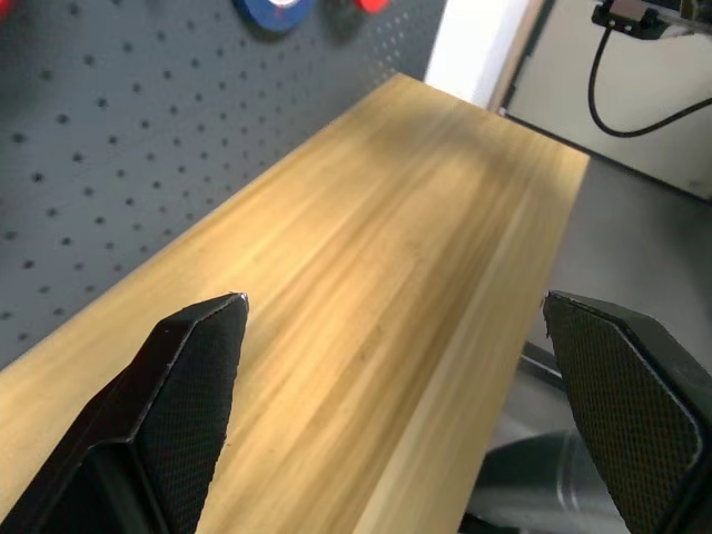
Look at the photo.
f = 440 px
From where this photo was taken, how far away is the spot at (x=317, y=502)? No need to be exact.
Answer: 0.24 m.
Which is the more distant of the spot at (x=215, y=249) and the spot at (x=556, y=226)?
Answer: The spot at (x=556, y=226).
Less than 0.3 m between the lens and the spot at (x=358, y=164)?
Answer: Nope.
